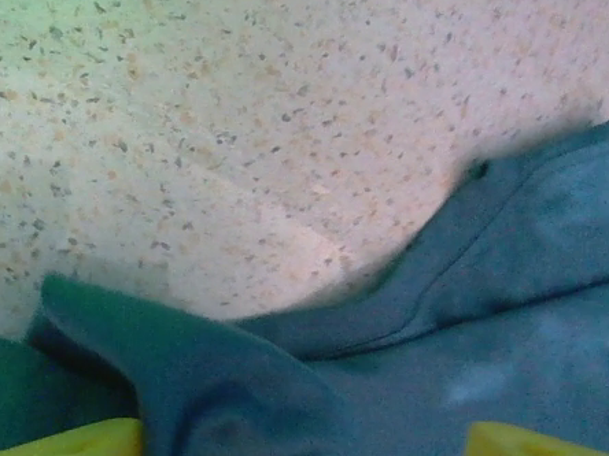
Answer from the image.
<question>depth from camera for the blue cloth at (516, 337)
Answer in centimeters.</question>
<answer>22.0</answer>
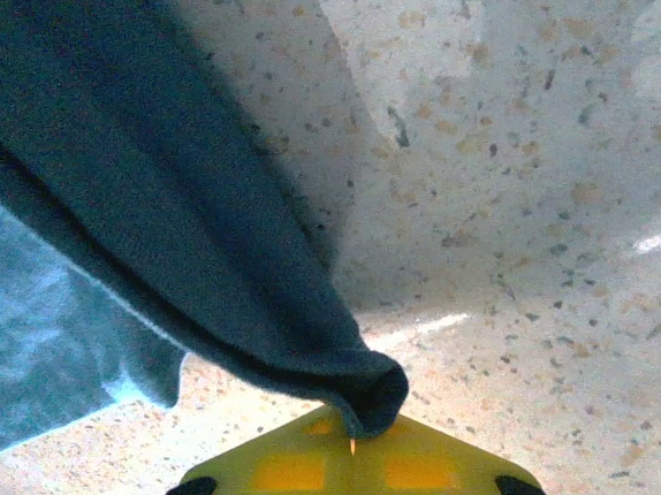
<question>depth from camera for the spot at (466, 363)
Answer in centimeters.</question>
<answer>10.4</answer>
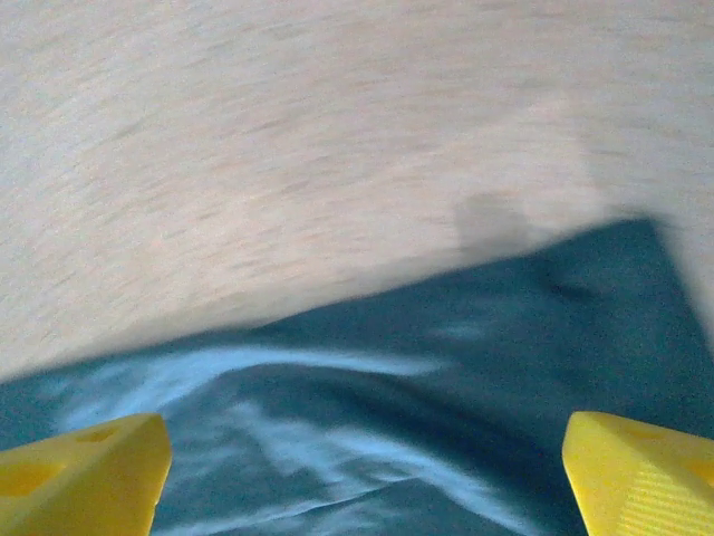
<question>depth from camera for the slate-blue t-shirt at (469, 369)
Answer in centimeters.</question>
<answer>19.0</answer>
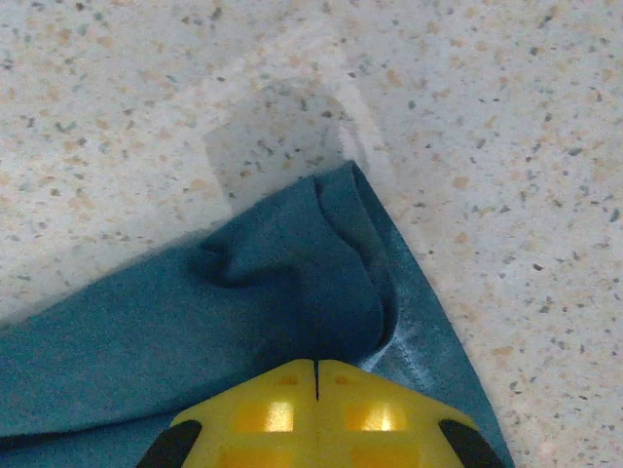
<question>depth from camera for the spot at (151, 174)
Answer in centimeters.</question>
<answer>10.6</answer>
